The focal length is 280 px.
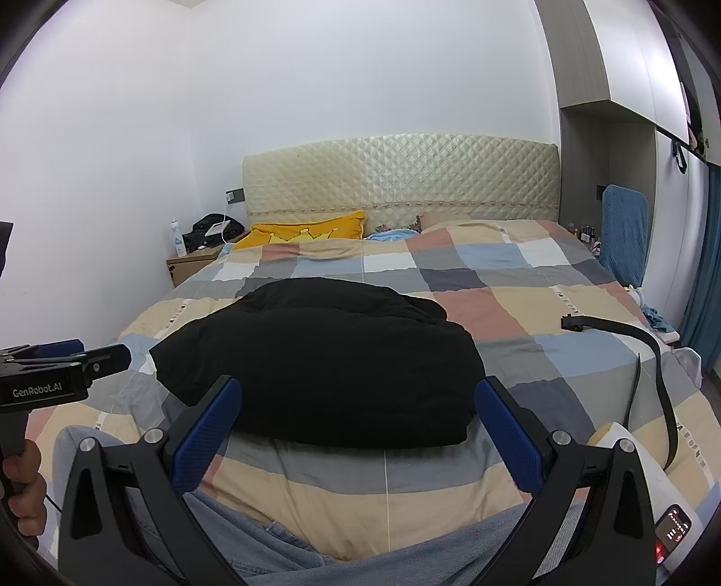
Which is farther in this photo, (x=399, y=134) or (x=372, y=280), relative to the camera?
(x=399, y=134)

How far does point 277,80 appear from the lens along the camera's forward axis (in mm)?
1172

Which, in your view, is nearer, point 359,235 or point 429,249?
point 429,249

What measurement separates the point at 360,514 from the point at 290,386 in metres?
0.194

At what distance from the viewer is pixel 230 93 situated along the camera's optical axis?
122.8 centimetres

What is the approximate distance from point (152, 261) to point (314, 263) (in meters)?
1.050

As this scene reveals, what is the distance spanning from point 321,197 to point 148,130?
1.171 m

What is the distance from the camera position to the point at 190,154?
4.723 ft

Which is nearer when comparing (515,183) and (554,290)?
(554,290)

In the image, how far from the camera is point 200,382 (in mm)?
336

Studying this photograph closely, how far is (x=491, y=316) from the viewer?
0.633 metres

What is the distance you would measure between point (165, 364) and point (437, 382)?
40.7 cm

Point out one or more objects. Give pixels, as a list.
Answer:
- black strap (660, 374)

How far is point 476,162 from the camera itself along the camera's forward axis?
1147 millimetres

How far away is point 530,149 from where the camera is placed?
104.7 cm

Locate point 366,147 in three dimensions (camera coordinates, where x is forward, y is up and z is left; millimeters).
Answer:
(1234, 742, -45)

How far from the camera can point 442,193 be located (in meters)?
1.253

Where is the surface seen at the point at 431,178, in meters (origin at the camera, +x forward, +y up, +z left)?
(1.234, 0.578, -0.364)
